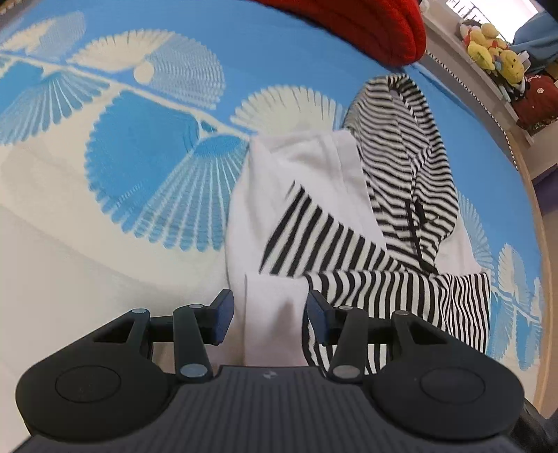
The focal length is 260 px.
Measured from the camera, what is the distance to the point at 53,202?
0.603 ft

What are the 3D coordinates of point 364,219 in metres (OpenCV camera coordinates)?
(0.106, -0.014, 0.286)

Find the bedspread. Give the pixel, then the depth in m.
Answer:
(139, 146), 0.234 m

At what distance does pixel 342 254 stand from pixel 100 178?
256 millimetres

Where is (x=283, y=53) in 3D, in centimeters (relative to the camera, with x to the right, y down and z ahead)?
(1.8, -30.5, 36.9)

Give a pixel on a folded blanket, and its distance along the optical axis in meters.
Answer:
(366, 24), 0.408 meters

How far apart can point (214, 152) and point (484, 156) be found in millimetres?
758

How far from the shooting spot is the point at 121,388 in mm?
46

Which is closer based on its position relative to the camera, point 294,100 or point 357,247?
point 357,247

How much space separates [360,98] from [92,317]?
47.0 cm

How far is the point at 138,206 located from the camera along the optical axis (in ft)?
0.705

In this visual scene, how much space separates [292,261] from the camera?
237 mm

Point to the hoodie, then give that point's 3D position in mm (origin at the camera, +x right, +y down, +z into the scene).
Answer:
(352, 222), at (88, -10, 278)

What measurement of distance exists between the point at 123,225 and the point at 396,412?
23.4cm

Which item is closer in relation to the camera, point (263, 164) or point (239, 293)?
point (239, 293)

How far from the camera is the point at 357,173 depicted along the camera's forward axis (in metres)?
0.293

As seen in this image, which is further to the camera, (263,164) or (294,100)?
(294,100)

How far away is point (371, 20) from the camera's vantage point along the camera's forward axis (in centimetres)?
39.1

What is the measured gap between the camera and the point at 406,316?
8.6cm

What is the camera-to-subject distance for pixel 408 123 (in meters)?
0.384
